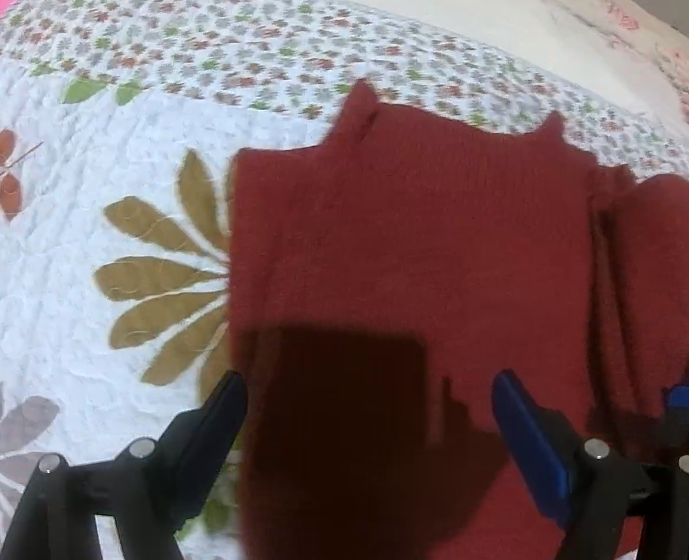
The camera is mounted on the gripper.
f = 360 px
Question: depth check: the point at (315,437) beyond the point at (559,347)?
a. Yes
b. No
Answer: b. No

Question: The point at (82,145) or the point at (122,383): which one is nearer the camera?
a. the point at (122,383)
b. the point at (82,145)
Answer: a. the point at (122,383)

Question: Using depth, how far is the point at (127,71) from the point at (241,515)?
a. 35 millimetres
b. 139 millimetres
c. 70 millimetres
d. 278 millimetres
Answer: d. 278 millimetres

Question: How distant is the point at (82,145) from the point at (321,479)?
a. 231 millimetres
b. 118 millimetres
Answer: a. 231 millimetres

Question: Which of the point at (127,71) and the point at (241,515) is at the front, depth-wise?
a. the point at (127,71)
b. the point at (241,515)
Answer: b. the point at (241,515)

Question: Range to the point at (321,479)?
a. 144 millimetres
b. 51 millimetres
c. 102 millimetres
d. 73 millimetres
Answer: a. 144 millimetres

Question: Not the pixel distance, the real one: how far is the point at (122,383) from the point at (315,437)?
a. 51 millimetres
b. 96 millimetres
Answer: b. 96 millimetres

